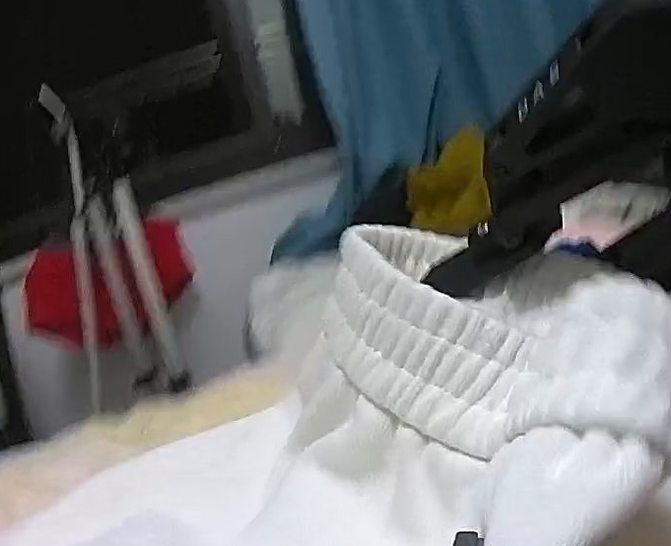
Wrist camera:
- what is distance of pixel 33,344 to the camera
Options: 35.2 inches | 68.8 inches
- 68.8 inches
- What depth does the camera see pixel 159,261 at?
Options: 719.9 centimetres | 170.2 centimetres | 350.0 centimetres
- 170.2 centimetres
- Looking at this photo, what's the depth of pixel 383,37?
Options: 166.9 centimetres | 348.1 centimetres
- 166.9 centimetres
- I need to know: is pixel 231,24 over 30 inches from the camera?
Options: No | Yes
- Yes
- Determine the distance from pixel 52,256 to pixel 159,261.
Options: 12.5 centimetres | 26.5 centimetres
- 26.5 centimetres
